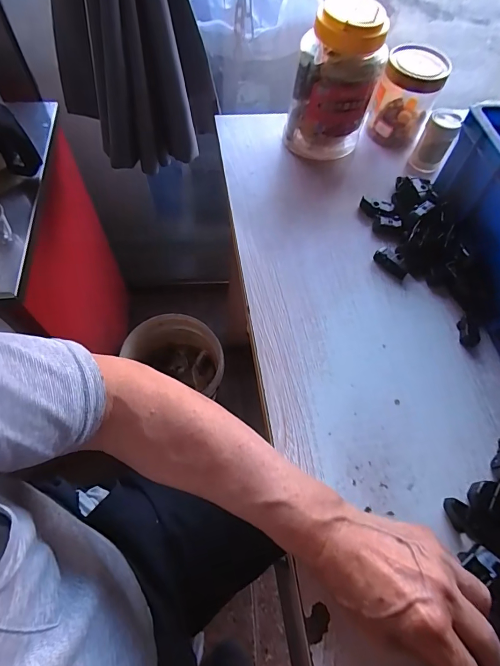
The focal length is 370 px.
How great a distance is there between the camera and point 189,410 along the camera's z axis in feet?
1.01

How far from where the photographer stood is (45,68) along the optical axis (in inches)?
31.53

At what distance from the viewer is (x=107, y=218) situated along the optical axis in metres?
1.31

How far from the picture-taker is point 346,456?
0.36m

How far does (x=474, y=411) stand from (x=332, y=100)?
41.6 centimetres

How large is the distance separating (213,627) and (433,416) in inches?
34.06

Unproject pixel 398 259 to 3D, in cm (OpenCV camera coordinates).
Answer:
(18.6, -9.2, 46.0)

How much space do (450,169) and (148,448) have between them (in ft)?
1.65

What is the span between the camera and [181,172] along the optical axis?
1031 millimetres

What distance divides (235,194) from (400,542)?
1.465ft

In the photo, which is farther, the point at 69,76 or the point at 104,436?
the point at 69,76

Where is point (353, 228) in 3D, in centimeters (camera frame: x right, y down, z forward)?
(14.4, -14.4, 50.8)

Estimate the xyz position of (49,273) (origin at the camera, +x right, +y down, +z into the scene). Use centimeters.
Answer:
(-46.1, -13.7, 84.2)

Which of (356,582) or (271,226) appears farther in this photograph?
(271,226)

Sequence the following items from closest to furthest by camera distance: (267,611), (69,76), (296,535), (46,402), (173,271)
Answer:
1. (46,402)
2. (296,535)
3. (69,76)
4. (267,611)
5. (173,271)

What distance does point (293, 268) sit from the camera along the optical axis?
0.46 metres

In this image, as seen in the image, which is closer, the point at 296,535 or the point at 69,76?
the point at 296,535

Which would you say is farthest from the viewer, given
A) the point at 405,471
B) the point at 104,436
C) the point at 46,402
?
the point at 405,471

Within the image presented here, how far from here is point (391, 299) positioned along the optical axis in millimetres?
450

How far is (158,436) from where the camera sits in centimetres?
30.1

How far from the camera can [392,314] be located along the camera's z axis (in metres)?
0.44

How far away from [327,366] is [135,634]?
307 millimetres

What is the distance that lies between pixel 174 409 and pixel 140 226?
121.3 centimetres
